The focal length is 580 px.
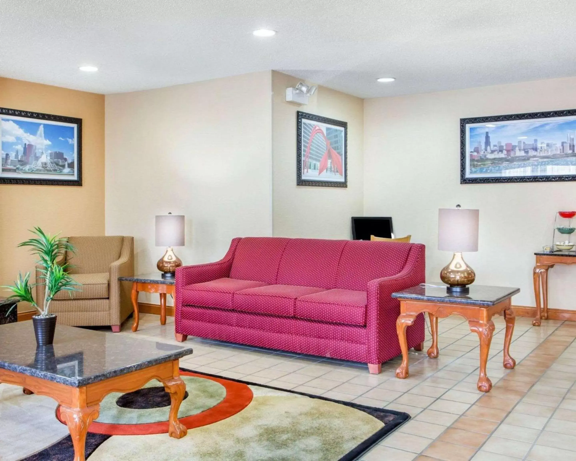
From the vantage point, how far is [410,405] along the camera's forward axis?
3.46 m

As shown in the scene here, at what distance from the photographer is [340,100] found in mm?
6793

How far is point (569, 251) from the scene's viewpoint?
5.90 m

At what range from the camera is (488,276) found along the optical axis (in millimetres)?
6531

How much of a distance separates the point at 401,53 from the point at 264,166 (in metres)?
1.66

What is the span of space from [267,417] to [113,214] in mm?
4359

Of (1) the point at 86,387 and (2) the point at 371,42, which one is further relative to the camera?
(2) the point at 371,42

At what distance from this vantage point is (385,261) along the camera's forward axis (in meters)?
4.71

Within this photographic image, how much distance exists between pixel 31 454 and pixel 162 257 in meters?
3.13

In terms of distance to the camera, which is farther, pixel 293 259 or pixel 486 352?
pixel 293 259

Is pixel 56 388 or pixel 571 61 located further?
pixel 571 61

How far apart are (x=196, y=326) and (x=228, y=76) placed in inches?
101

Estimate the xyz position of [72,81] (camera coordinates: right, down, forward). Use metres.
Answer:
(-2.26, -1.56, 6.12)

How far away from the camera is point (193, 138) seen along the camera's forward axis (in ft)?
20.5

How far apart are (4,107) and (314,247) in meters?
3.49

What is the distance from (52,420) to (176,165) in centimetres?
365

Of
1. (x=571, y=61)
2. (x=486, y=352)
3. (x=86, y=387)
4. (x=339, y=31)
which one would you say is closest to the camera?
(x=86, y=387)

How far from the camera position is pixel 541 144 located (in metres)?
6.21

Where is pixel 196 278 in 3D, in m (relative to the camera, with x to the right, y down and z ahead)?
(-0.81, 0.43, 5.21)

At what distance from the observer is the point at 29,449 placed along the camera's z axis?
2791mm

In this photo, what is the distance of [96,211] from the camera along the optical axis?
271 inches

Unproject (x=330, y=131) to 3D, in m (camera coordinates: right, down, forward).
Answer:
(0.48, -1.11, 6.59)

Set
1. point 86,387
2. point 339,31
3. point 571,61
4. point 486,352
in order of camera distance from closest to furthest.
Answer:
point 86,387
point 486,352
point 339,31
point 571,61
